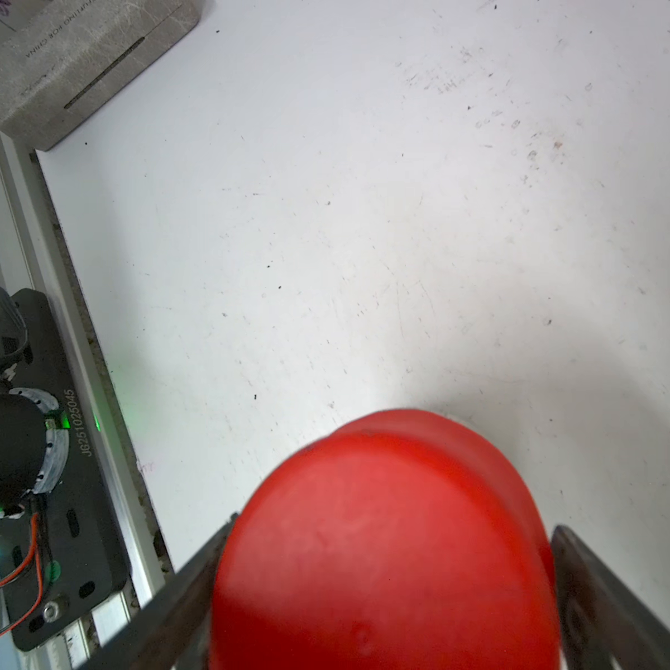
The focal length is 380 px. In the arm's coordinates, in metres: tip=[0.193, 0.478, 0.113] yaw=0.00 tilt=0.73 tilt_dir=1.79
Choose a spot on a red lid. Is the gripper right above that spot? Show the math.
Red lid: at (386, 561)
Spot straight below the gripper: (394, 547)
Gap right in the image: about 0.005 m (as if seen from straight overhead; perspective puts the point's pixel left of the landing spot)
Gap up in the image: about 0.005 m (as if seen from straight overhead; perspective puts the point's pixel below the landing spot)
Image right, in the arm's axes = (cos(yaw), sin(yaw)) = (cos(0.00), sin(0.00)) = (1.000, 0.000)
Image up, in the arm's axes = (-sin(yaw), cos(yaw)) = (0.000, 1.000)
Move = gap right * image right + gap up * image up = 0.005 * (1.000, 0.000) + 0.005 * (0.000, 1.000) = (0.005, 0.005) m
Goal = tip + move = (0.193, 0.478) + (0.005, 0.005) = (0.198, 0.483) m
Distance to move = sqrt(0.005^2 + 0.005^2) = 0.007 m
Lined up (within 0.02 m)? 0.007 < 0.02, so yes
